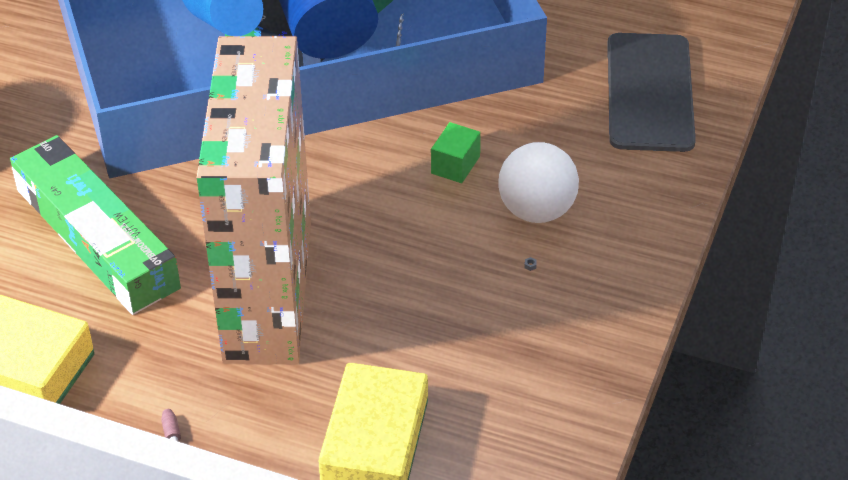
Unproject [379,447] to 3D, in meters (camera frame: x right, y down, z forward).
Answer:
(-0.032, 0.149, 1.231)

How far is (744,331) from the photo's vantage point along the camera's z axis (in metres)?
2.370

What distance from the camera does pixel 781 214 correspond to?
2197 millimetres

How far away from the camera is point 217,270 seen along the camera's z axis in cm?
125.3

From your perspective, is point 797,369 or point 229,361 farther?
point 797,369

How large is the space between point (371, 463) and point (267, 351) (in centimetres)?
14.6

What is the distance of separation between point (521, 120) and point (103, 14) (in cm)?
42.0

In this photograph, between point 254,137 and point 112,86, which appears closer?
point 254,137

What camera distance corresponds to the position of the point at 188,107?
1.448 meters

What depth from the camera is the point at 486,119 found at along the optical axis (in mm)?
1525

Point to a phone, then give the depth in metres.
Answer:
(650, 92), 1.537 metres

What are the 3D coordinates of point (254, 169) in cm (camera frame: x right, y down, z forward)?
(-11.8, -4.9, 119.0)

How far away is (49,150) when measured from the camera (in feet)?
4.734

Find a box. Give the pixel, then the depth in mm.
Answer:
[256, 199], 1200 mm

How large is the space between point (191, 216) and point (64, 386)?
0.208 m

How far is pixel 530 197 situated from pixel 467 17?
294 mm

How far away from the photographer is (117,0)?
5.392 feet

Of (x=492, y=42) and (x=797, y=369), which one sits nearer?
(x=492, y=42)

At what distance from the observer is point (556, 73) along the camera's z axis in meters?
1.569
